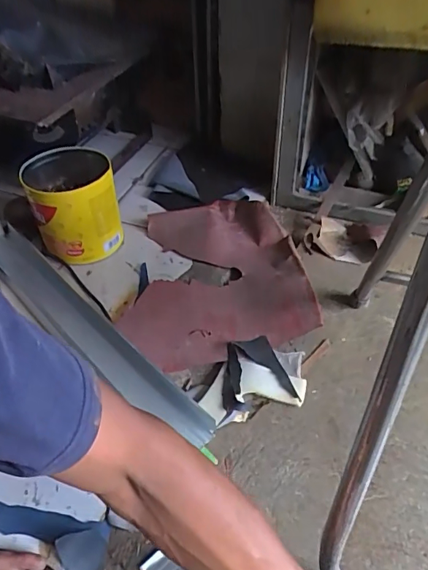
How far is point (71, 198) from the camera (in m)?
0.750
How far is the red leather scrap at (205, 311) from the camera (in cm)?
81.3
